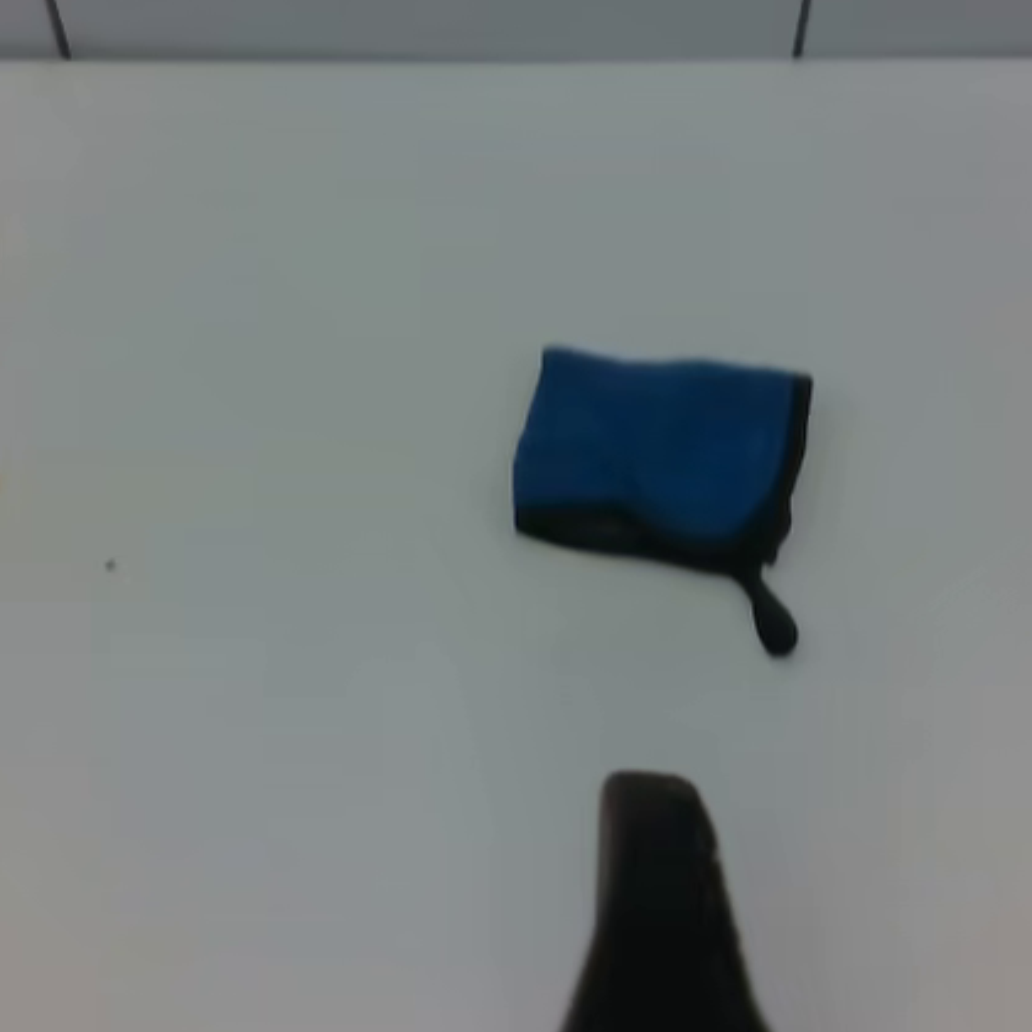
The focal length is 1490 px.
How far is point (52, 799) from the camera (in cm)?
57.5
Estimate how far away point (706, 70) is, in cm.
81.2
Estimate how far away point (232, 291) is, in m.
0.731
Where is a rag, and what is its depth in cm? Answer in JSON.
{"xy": [659, 458], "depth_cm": 63.6}
